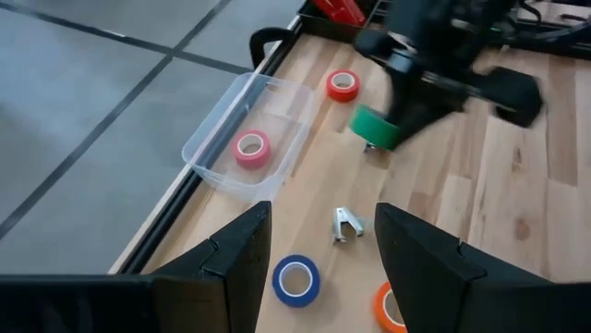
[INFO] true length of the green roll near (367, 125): 5.1 cm
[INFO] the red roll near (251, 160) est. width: 6.0 cm
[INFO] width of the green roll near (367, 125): 2.8 cm
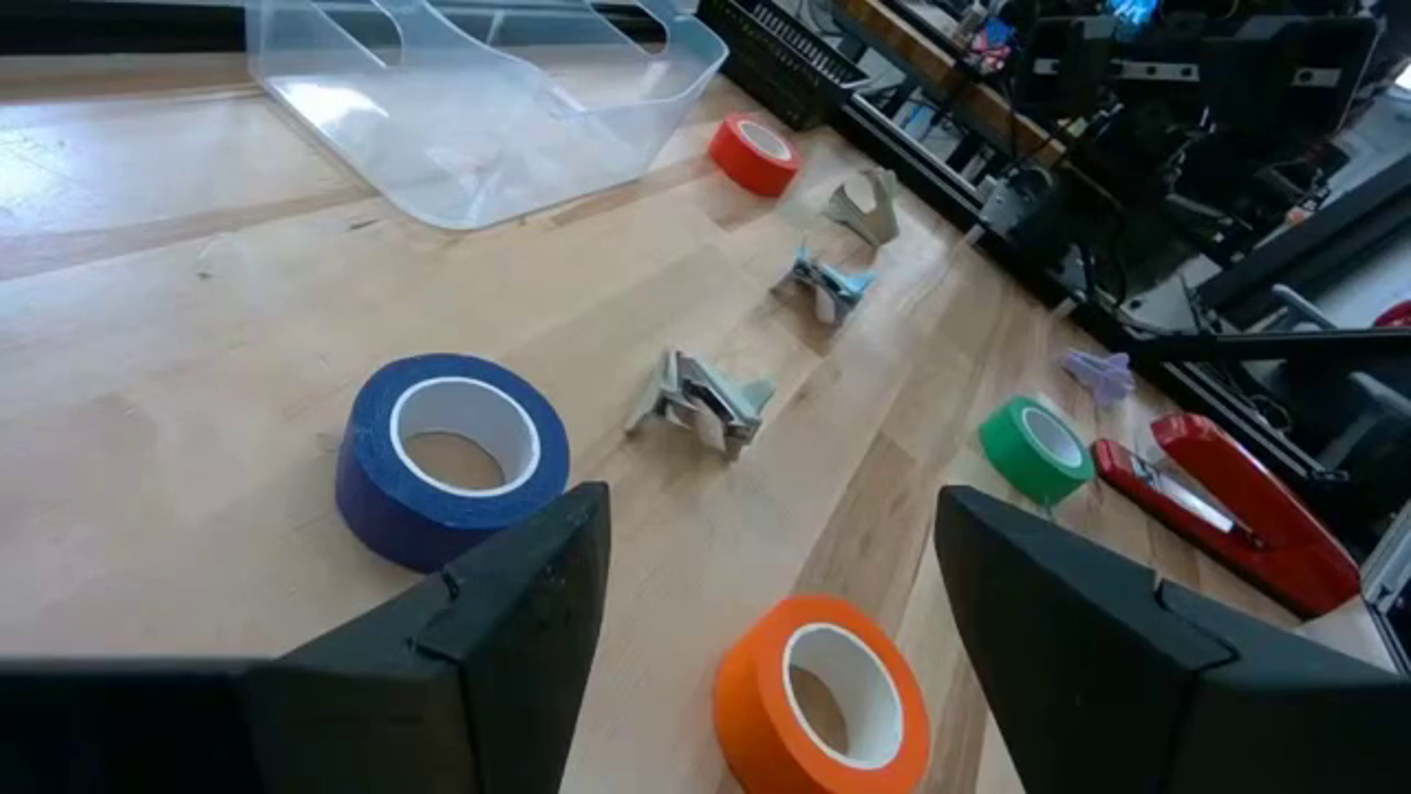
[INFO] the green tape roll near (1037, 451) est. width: 5.9 cm
